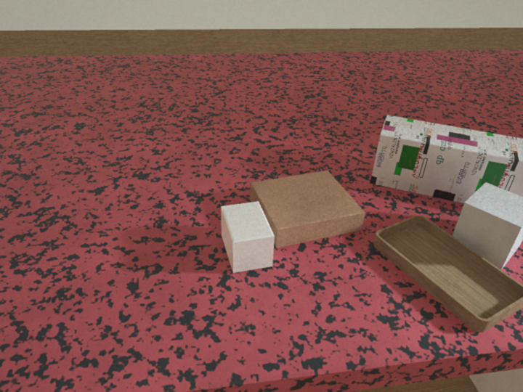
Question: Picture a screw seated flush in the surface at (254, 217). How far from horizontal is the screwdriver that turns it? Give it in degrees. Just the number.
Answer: 90

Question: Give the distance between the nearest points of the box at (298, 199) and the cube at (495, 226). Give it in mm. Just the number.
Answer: 81

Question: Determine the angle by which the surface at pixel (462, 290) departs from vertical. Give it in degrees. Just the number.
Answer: 90

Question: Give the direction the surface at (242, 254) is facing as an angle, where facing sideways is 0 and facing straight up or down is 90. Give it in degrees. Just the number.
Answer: 0

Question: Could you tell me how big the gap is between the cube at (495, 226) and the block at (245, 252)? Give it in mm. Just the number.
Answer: 171

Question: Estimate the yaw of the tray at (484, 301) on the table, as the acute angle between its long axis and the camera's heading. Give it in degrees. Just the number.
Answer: 32

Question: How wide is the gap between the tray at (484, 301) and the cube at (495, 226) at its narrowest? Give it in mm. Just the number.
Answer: 4

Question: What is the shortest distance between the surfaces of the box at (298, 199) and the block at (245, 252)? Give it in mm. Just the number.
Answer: 8

